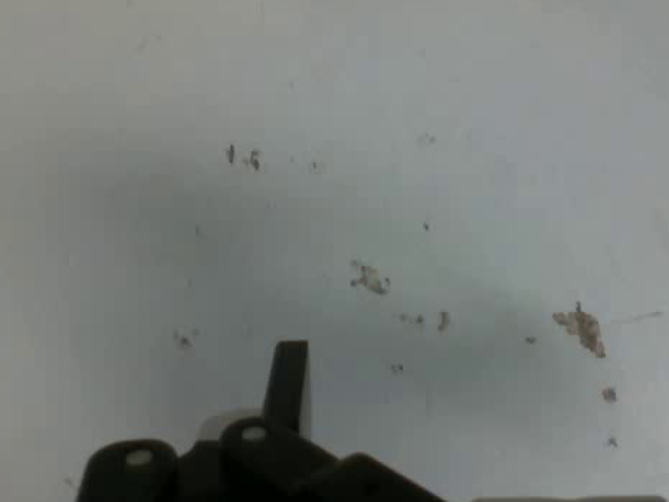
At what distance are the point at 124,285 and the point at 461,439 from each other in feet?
0.420

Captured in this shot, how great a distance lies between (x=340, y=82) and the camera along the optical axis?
303mm

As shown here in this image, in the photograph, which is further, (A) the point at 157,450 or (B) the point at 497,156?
(B) the point at 497,156

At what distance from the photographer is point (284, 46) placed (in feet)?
1.012

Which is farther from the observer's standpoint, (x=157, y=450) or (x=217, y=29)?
(x=217, y=29)

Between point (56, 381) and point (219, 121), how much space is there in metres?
0.108

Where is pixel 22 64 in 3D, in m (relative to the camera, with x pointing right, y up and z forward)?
(-0.114, 0.069, 0.326)

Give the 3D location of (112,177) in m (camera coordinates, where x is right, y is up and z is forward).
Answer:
(-0.079, 0.026, 0.314)

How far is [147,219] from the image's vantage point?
0.310 meters

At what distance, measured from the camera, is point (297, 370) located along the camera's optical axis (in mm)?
163

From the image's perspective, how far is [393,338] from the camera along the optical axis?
29.0 cm

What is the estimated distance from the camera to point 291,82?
306 mm

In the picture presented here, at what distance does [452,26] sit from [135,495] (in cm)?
22.1

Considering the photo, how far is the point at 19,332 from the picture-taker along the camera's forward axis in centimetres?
31.4

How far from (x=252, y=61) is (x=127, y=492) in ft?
0.705

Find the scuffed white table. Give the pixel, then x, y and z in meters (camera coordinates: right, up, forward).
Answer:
[472,135], at (0.047, 0.039, 0.293)

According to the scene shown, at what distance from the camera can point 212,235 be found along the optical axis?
30.5cm
